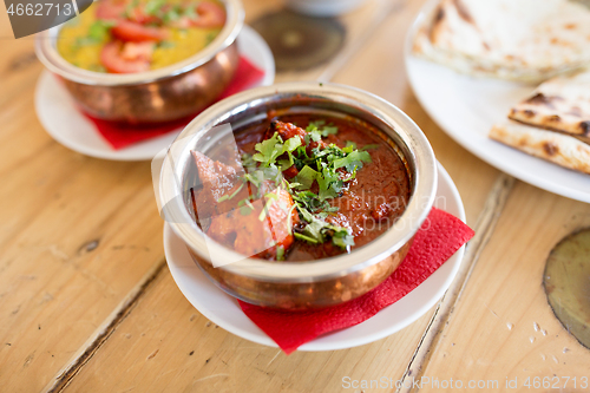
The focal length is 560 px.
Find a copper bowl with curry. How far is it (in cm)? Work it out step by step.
Location: (297, 191)
Endpoints: (161, 203), (434, 182)
Size in pixels = √((434 - 161)² + (203 - 182)²) = 274 px
Real size ≈ 14.6 cm
Distance from the camera = focal length · real size / size in pixels = 560 · 14.6 / 274 = 29.8 cm
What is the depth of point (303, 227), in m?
0.283
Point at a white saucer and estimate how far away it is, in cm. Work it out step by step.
Location: (329, 341)
Endpoints: (190, 301), (452, 280)
Size in pixels = √((452 - 190)² + (301 - 280)²) = 263 px
Real size ≈ 13.4 cm
Distance from the camera = focal length · real size / size in pixels = 560 · 13.4 / 263 = 28.5 cm
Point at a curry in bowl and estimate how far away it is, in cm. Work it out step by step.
Location: (300, 187)
Endpoints: (191, 196), (408, 179)
Size in pixels = √((408 - 191)² + (196 - 179)²) = 218 px
Real size ≈ 11.7 cm
Distance from the camera = focal length · real size / size in pixels = 560 · 11.7 / 218 = 30.1 cm
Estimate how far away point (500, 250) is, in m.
0.340
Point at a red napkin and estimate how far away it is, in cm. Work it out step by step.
Location: (379, 297)
Endpoints: (273, 338), (471, 229)
Size in pixels = √((471 - 273)² + (338 - 229)²) = 226 px
Real size ≈ 11.6 cm
Distance from the camera = focal length · real size / size in pixels = 560 · 11.6 / 226 = 28.7 cm
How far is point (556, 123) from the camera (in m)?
0.362
